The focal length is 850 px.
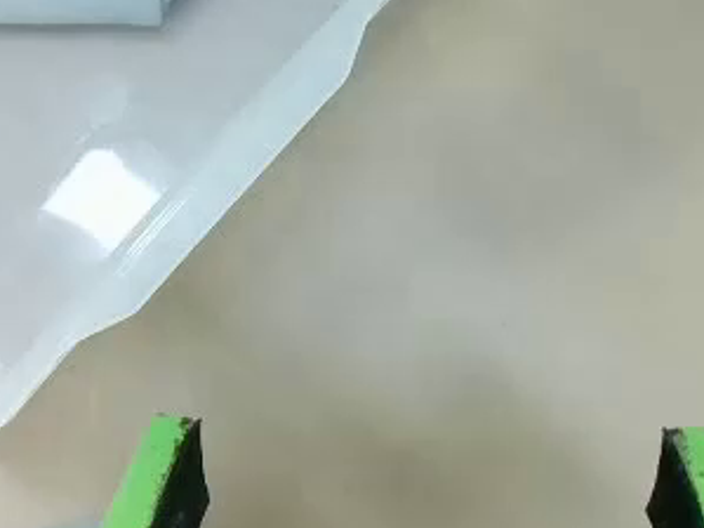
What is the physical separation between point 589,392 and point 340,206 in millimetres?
99

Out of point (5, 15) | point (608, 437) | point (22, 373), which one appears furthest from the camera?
point (608, 437)

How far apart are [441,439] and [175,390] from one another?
82 millimetres

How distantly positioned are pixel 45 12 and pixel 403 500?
0.18 metres

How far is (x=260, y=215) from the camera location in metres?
0.26

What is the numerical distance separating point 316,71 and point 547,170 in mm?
99

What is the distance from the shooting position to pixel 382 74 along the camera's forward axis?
266 mm

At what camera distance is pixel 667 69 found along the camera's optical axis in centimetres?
27.7

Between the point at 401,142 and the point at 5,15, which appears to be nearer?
the point at 5,15

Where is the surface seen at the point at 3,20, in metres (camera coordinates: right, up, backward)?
(-0.107, 0.072, -0.237)

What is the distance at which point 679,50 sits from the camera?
27.8cm

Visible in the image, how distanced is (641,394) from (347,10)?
0.16 metres

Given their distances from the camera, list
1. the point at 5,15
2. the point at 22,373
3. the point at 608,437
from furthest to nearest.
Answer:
1. the point at 608,437
2. the point at 5,15
3. the point at 22,373

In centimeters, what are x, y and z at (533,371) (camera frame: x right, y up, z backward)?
(5.7, -3.4, -26.3)

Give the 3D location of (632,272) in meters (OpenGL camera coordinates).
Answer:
(0.092, -0.004, -0.269)

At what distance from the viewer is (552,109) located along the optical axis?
271 mm

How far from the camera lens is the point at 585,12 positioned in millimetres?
275

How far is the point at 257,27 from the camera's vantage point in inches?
10.30

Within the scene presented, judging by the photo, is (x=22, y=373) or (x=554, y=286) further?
(x=554, y=286)

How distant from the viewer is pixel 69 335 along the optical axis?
18.3cm

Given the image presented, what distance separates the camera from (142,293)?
19.6 centimetres

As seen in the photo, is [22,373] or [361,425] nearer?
[22,373]

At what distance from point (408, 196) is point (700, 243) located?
102 millimetres
